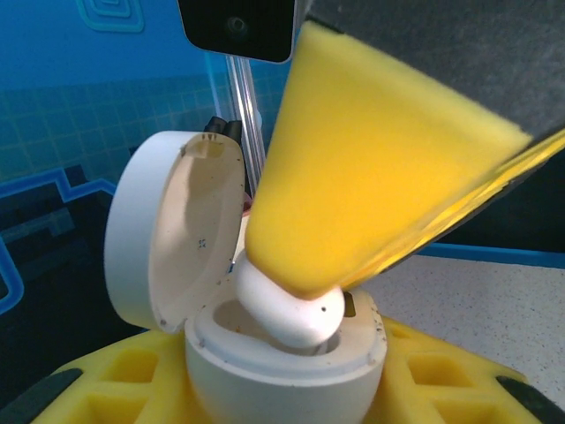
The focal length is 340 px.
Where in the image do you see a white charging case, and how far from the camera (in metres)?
(282, 367), 0.051 metres

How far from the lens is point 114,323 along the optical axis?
1.857 feet

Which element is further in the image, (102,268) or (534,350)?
(102,268)

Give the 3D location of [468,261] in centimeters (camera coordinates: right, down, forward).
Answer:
(34.2, 9.3, 62.7)

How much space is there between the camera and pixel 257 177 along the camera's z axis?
2.821 feet

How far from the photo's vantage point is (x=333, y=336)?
0.063 metres

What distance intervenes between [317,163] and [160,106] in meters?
0.654

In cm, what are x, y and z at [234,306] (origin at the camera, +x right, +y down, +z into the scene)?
(-1.0, 1.9, 6.8)

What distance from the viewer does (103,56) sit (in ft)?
1.756

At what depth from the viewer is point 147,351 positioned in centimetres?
6.6

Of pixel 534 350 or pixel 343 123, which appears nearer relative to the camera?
pixel 343 123

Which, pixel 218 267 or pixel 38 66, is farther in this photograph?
pixel 38 66

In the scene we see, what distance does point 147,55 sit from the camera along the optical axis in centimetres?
60.3

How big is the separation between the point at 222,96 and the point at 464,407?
78.8 cm

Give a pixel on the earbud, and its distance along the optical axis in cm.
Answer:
[291, 307], 5.6 cm

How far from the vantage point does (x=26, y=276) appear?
453 millimetres

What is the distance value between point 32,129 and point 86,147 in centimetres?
7.5

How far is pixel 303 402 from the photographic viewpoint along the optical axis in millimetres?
51

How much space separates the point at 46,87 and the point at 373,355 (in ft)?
1.857
